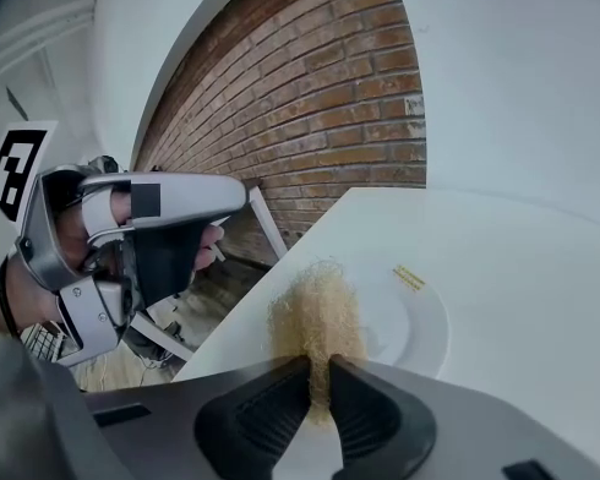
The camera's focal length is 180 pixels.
Prompt: whether point (420, 138) is farther from the viewer than point (168, 266)
Response: Yes.

Prompt: Between point (299, 115) and point (203, 279), which is nearer the lens? Tell me briefly.
Response: Point (299, 115) is nearer.

Prompt: distance camera point (468, 240)
(Unit: centimeters) Tell me briefly.
Response: Approximately 16.7 centimeters.

